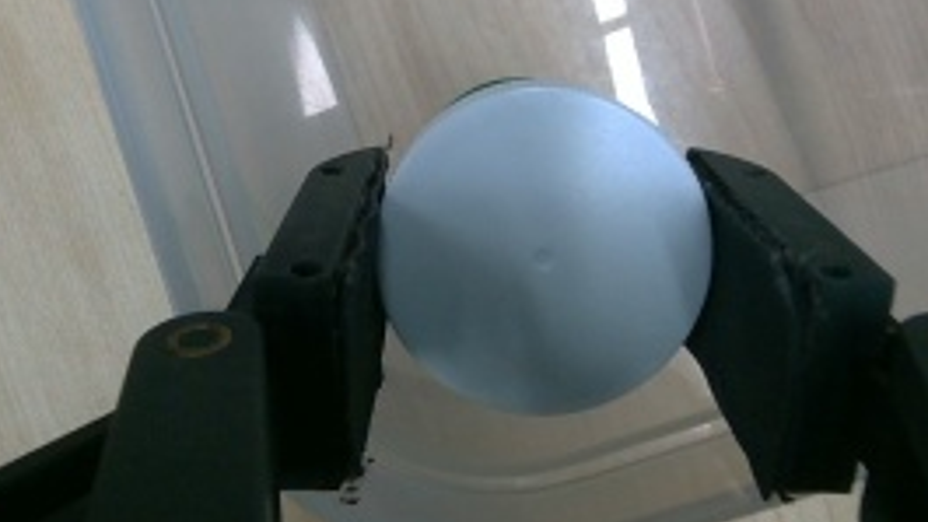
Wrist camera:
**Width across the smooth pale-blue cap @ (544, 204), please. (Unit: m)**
0.038 m

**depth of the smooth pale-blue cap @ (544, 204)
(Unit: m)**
0.087 m

